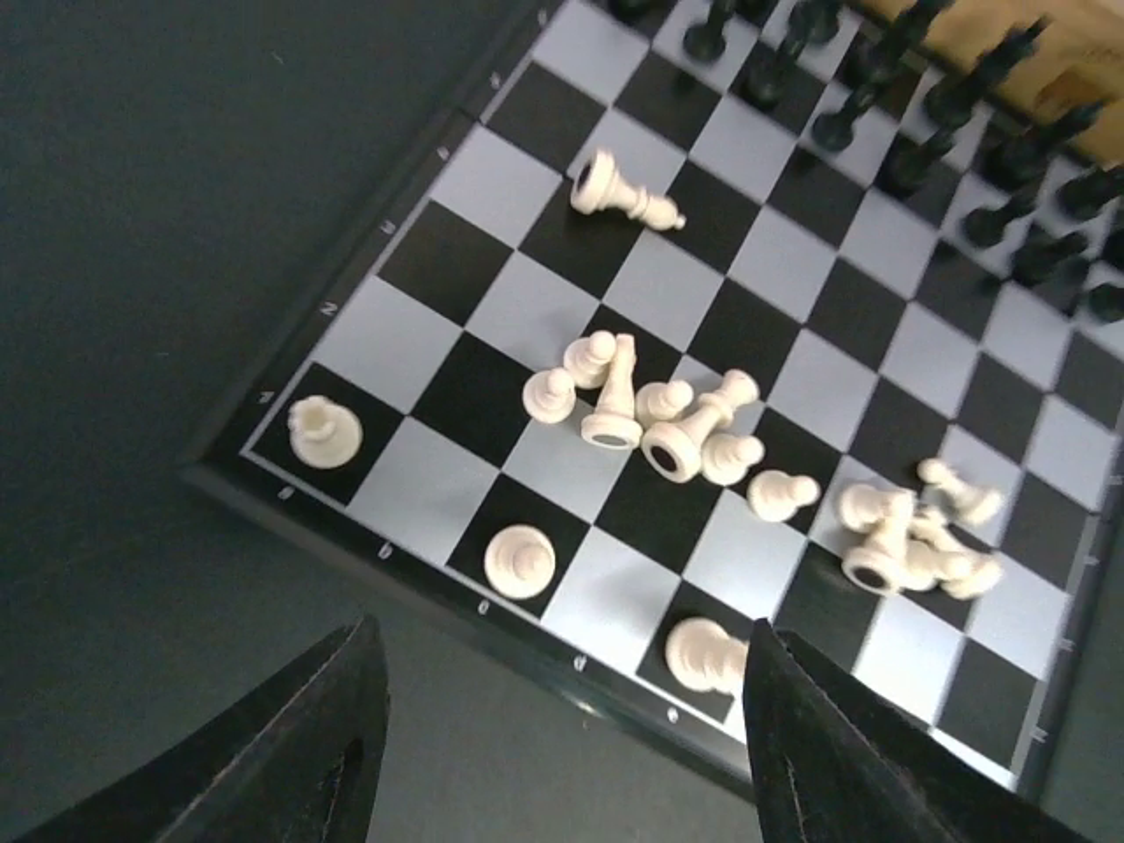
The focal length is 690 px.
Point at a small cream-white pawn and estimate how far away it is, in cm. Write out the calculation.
Location: (705, 657)
Edges: (702, 691), (709, 620)
Size in the image = √((709 - 702)² + (691 - 620)²) = 71 px
True size ≈ 2.0 cm
Distance from the camera = focal length × true size / size in the image = 690 × 2.0 / 71 = 19.4 cm
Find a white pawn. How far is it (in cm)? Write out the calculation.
Location: (548, 394)
Edges: (523, 403), (575, 391)
Size in the image = √((575 - 523)² + (403 - 391)²) = 53 px
True size ≈ 1.6 cm
Distance from the camera = focal length × true size / size in the image = 690 × 1.6 / 53 = 20.8 cm
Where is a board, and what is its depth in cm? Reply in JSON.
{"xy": [887, 343], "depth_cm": 23.8}
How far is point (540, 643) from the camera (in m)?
0.20
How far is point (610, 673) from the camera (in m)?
0.20
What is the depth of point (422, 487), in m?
0.20
